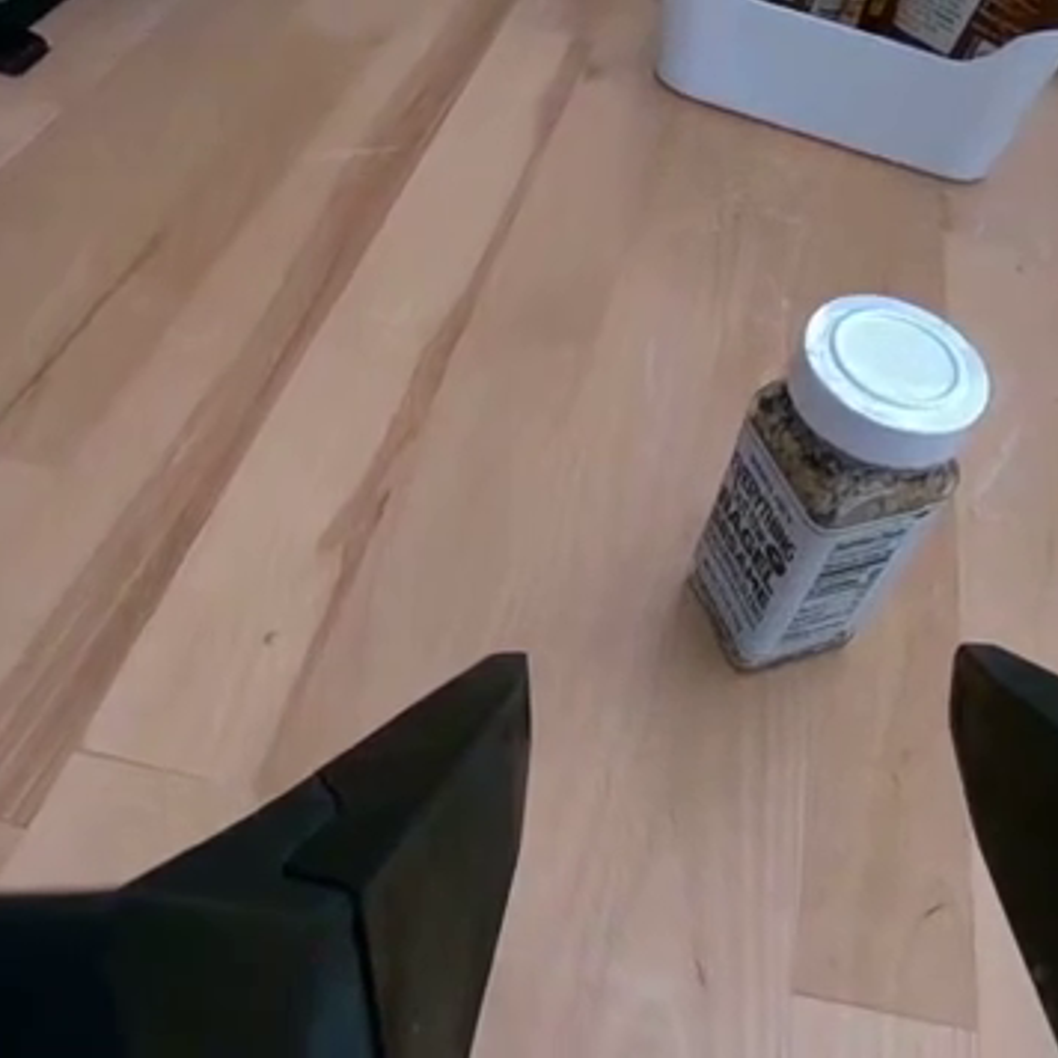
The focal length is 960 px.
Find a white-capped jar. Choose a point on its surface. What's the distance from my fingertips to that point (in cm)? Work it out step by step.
Where the fingertips would meet: at (733, 691), depth ≈ 10.9 cm
White-capped jar: at (839, 476), depth ≈ 22.3 cm
Ahead = object depth - fingertip depth = 22.3 - 10.9 = 11.4 cm
Right of the fingertips ≈ 3.5 cm
Down from the fingertips ≈ -3.0 cm
Distance = sqrt(ahead^2 + right^2 + down^2) = sqrt(11.4^2 + 3.5^2 + (-3.0)^2) = 12.3 cm
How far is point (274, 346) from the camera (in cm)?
33.1
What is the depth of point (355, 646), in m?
0.269
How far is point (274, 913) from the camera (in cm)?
5.1
